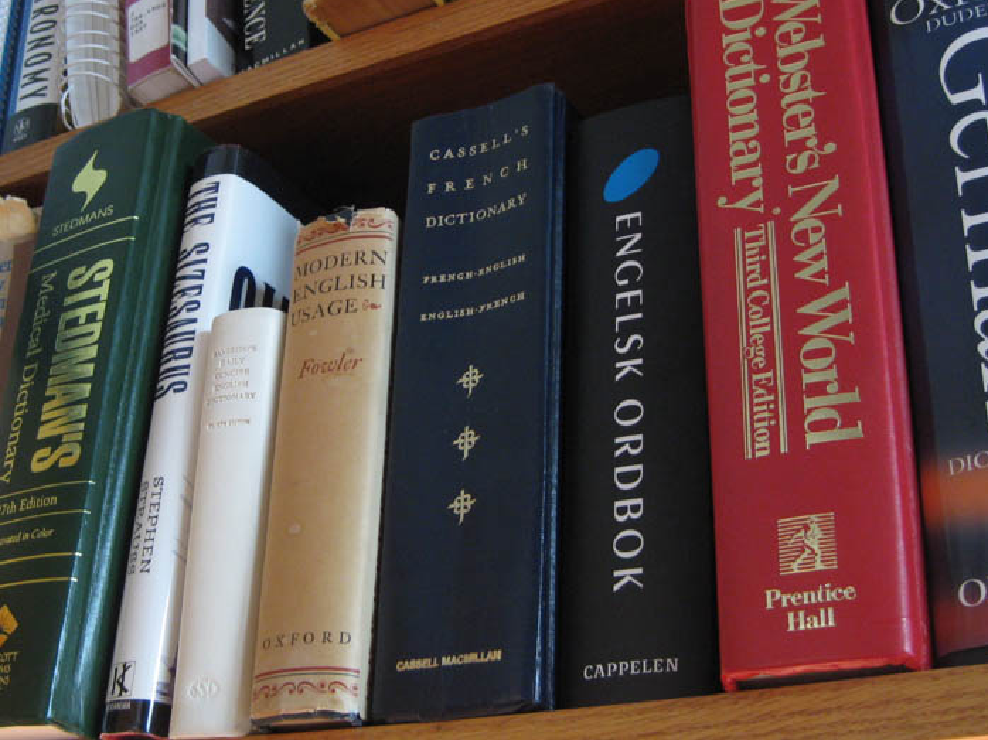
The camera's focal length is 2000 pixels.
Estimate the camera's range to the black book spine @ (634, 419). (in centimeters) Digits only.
69.7
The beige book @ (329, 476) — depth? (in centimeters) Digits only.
71.7
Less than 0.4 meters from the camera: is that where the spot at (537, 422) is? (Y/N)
N
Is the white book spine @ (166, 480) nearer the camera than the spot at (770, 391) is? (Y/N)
N
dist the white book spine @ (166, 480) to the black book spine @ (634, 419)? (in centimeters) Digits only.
18.4
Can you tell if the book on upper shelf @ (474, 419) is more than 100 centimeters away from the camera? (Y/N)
N
